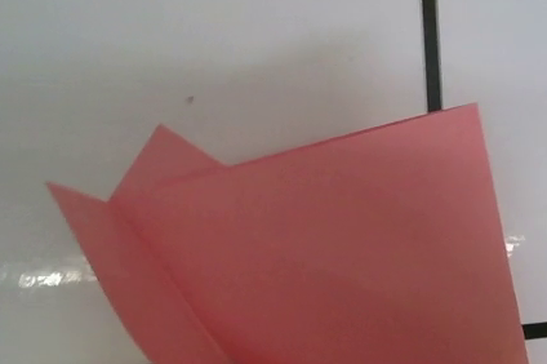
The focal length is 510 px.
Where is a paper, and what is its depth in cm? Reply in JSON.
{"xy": [318, 288], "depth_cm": 11.3}
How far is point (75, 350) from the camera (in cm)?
10.6
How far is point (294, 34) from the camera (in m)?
0.113
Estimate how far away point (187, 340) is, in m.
0.110
